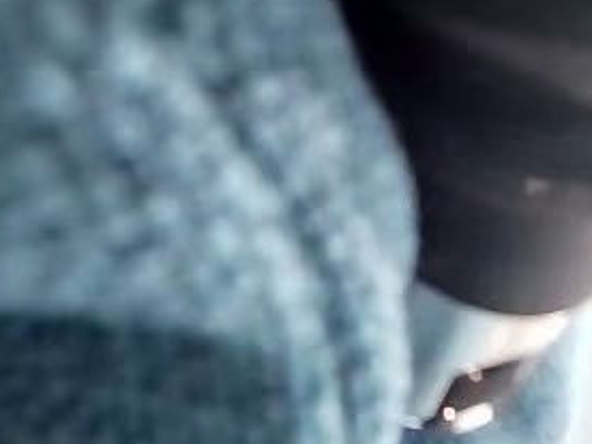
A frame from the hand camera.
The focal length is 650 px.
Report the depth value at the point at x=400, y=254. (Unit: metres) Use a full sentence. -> The depth of the point at x=400, y=254 is 0.061 metres.
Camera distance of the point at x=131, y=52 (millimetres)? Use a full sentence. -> The camera sees the point at x=131, y=52 at a depth of 45 millimetres.
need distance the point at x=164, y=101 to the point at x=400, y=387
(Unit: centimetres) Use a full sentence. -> A straight line from the point at x=164, y=101 to the point at x=400, y=387 would be 3.4 centimetres long.
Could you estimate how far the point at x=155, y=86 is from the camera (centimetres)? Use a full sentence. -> The depth of the point at x=155, y=86 is 4.6 centimetres.
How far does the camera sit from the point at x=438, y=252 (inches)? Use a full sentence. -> From the lens, the point at x=438, y=252 is about 2.8 inches away.
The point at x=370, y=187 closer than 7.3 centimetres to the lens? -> yep
